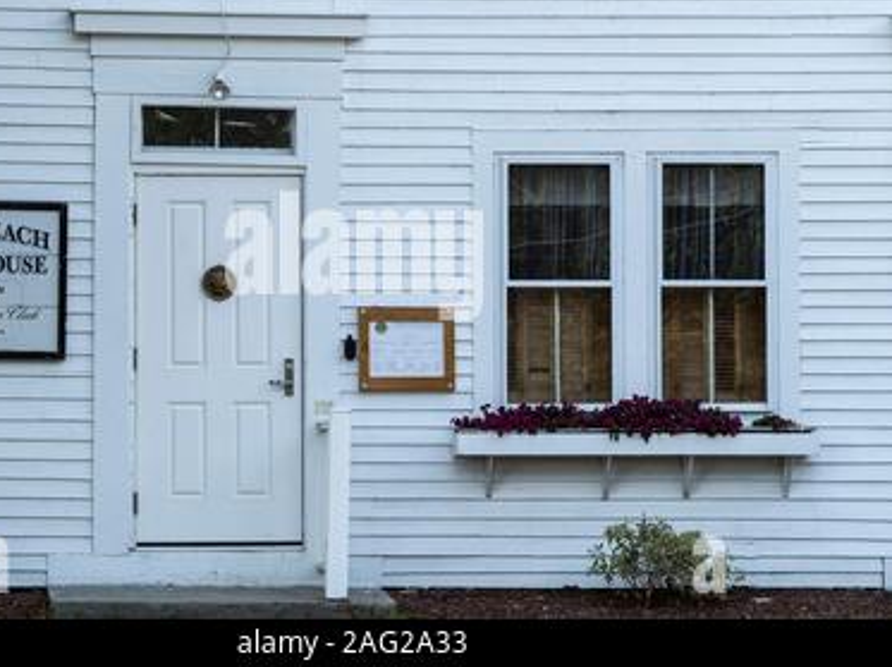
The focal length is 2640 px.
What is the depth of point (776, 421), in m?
15.21
